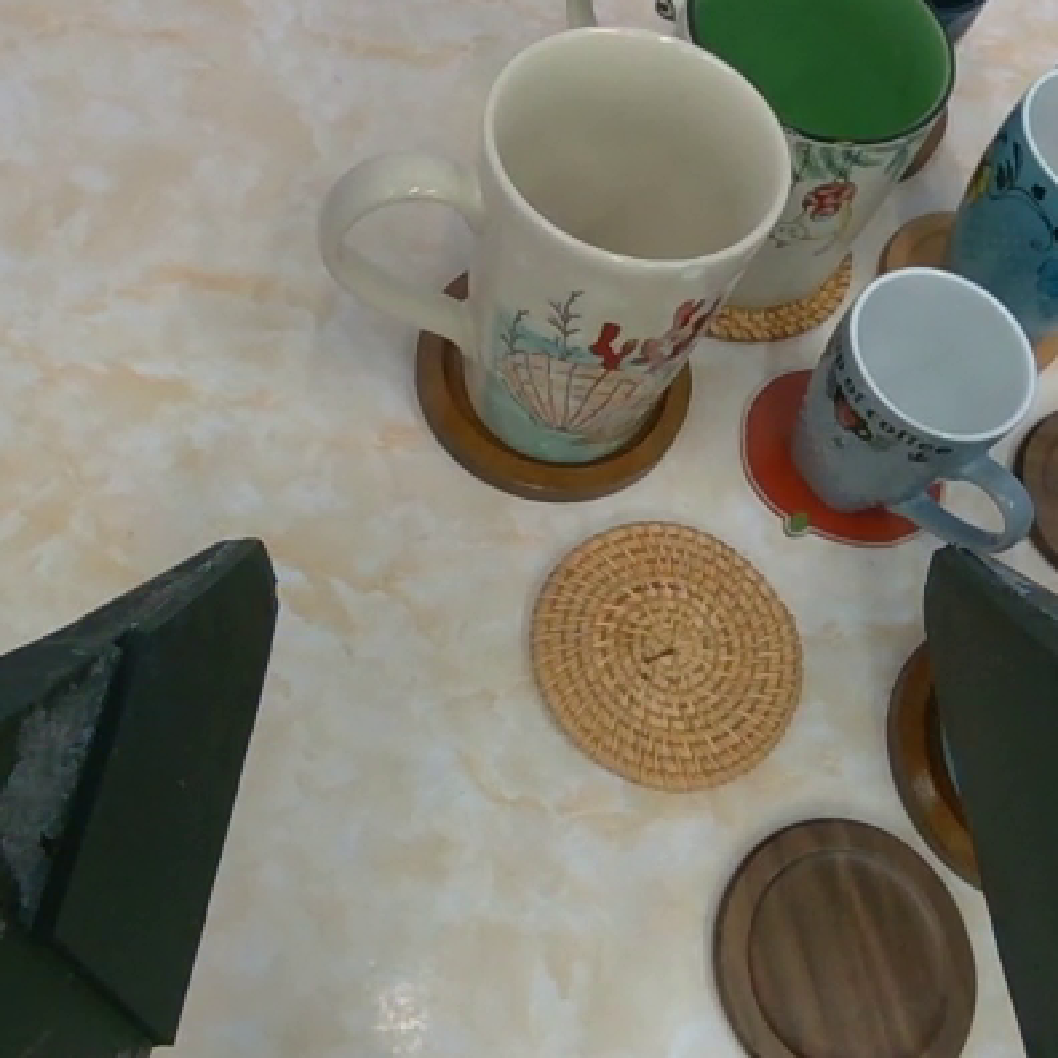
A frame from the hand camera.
### Give me the depth of the round rattan coaster located at <663, 650>. Use a full sentence.
The camera depth at the round rattan coaster located at <663, 650> is 41.5 cm.

### Give me the depth of the red coaster located at <768, 450>. Use a full sentence.
The camera depth at the red coaster located at <768, 450> is 46.5 cm.

### Give me the depth of the dark walnut disc located at <842, 949>. Use a full sentence.
The camera depth at the dark walnut disc located at <842, 949> is 37.8 cm.

### Give me the depth of the round dark brown wooden coaster located at <455, 415>. Use a full sentence.
The camera depth at the round dark brown wooden coaster located at <455, 415> is 43.9 cm.

### Give me the depth of the woven tan coaster located at <781, 316>. Use a full sentence.
The camera depth at the woven tan coaster located at <781, 316> is 49.6 cm.

### Determine the distance from the dark walnut disc located at <842, 949> to the red coaster located at <768, 450>. Use a full sentence.
A string stretched from the dark walnut disc located at <842, 949> to the red coaster located at <768, 450> would measure 18.5 cm.

### In the real world, how wide is the round rattan coaster located at <663, 650>? Use a full sentence.
The span of the round rattan coaster located at <663, 650> from edge to edge is 10.1 cm.

